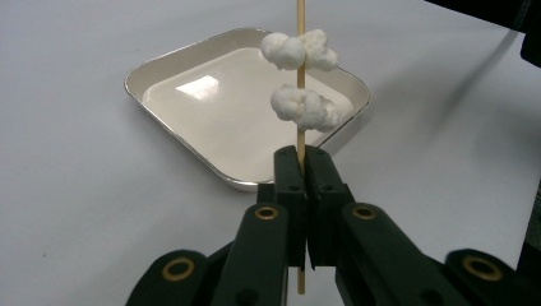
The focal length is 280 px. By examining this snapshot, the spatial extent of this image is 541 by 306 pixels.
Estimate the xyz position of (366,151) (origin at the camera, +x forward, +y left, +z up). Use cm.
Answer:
(20.5, -7.1, 0.2)

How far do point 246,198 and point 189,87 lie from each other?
116 millimetres

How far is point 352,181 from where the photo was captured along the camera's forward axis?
0.604 feet

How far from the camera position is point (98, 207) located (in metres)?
0.15

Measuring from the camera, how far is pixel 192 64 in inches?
9.65

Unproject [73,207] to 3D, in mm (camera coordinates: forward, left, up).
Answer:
(152, 109, -30)

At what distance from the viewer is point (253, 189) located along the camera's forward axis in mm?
160

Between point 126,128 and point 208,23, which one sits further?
point 208,23

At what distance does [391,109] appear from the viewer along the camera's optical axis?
0.793ft

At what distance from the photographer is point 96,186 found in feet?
0.53

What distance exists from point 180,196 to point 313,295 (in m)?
0.09

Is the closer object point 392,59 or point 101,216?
point 101,216

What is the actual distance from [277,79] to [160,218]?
155mm

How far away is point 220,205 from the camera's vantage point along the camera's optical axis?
6.38 inches

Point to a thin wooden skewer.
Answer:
[300,24]

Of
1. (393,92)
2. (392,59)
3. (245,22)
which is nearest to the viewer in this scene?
(393,92)

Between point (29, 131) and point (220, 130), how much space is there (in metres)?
0.13

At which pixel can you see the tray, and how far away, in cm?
(211, 120), 20.6 cm

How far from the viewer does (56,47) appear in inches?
9.87
